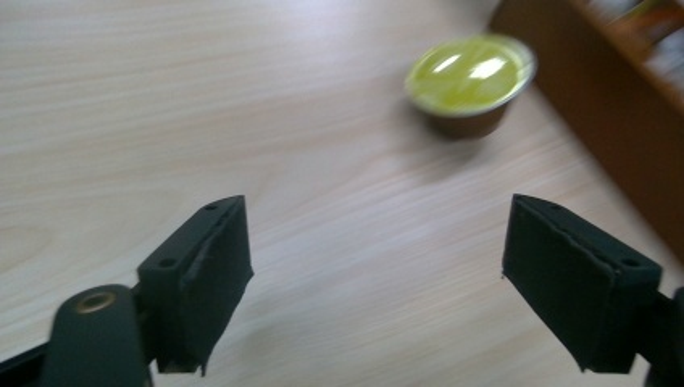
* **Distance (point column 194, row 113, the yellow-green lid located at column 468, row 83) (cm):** 13.1
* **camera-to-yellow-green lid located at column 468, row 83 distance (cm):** 15.9
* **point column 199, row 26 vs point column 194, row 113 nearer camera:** point column 194, row 113
